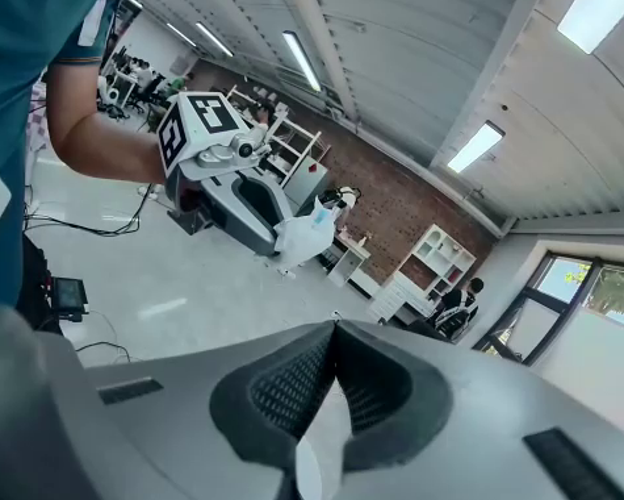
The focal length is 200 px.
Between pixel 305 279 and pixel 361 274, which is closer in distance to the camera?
pixel 305 279

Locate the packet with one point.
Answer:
(304, 237)

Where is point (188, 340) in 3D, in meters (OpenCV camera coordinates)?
(-0.982, 0.733, 1.434)

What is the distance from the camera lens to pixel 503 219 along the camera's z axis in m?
3.163

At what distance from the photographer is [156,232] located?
210.1 centimetres

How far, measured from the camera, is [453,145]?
252.9cm

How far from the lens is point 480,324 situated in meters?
2.599

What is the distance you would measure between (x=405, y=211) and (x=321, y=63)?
142.45 inches

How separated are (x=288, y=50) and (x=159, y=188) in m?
3.884

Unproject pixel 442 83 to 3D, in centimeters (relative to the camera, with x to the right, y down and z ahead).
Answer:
(156.8, -199.8, 159.2)

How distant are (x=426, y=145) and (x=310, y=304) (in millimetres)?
3668

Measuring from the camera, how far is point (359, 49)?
194.4cm

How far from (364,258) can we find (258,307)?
2419 mm

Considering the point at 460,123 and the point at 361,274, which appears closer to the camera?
the point at 460,123

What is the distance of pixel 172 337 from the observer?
1.363m

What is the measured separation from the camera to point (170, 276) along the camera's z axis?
179.1cm

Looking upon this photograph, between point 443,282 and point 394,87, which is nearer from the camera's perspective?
point 394,87

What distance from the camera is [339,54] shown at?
230.3 cm
